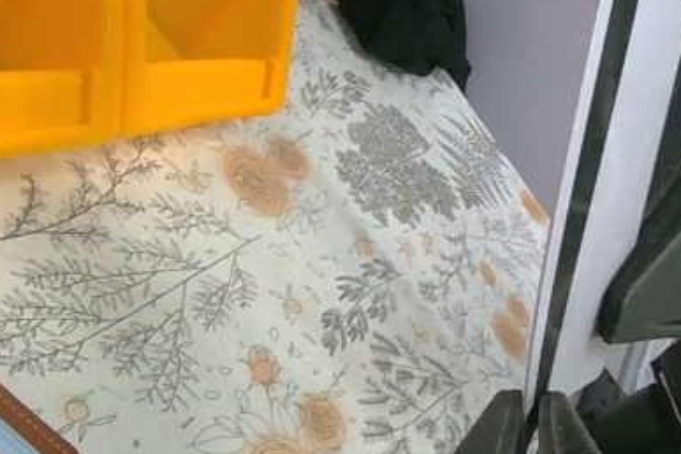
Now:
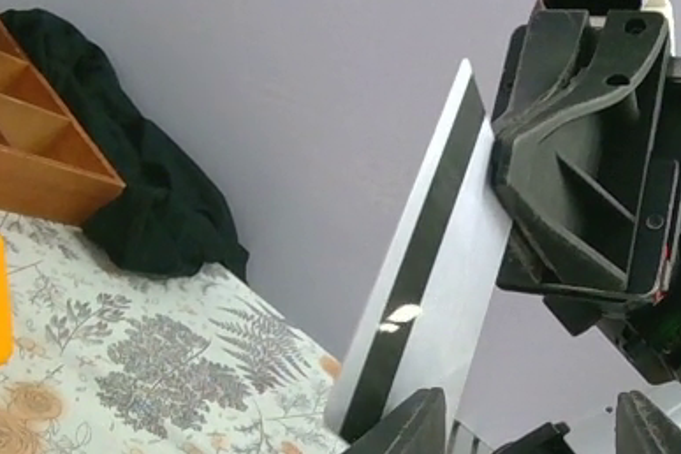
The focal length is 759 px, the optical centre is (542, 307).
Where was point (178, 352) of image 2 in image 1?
[404, 148]
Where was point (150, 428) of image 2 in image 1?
[375, 213]
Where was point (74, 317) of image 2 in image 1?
[324, 87]
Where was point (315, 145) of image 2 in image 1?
out of view
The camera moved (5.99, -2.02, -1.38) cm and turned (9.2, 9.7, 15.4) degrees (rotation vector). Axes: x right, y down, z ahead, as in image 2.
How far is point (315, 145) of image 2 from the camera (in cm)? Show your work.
In image 1: out of view, so can't triangulate
Depth: about 79.7 cm
